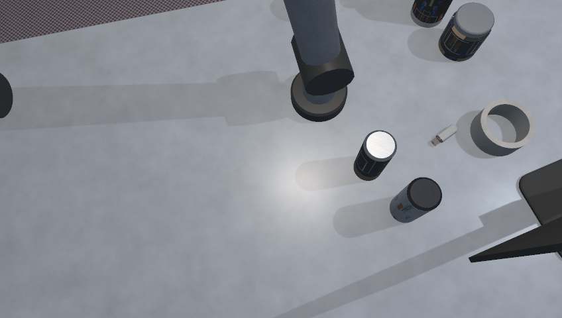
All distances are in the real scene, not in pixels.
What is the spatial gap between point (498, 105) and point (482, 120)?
46 millimetres

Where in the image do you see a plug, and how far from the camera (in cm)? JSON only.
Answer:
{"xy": [445, 134], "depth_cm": 76.9}

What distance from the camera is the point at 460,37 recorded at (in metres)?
0.76

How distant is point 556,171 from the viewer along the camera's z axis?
742 mm

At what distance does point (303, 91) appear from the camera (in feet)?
2.54

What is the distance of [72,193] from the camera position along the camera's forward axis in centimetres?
78.0

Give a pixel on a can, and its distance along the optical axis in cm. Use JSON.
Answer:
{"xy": [374, 155], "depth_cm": 63.7}

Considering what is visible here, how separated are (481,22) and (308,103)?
0.35 metres

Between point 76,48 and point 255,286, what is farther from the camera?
point 76,48

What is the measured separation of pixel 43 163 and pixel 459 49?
0.85 meters

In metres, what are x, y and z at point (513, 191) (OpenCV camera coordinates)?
(0.429, 0.060, 0.744)

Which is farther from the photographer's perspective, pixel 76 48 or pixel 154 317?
pixel 76 48

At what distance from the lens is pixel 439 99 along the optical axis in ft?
2.64

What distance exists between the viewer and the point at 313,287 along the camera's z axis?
71.0 cm

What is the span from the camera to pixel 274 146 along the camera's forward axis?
2.594 feet

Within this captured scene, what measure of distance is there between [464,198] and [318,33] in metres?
0.42

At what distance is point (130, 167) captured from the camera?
31.13 inches

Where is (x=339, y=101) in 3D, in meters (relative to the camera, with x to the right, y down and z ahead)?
(0.112, -0.111, 0.775)

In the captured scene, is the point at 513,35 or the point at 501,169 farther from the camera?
the point at 513,35
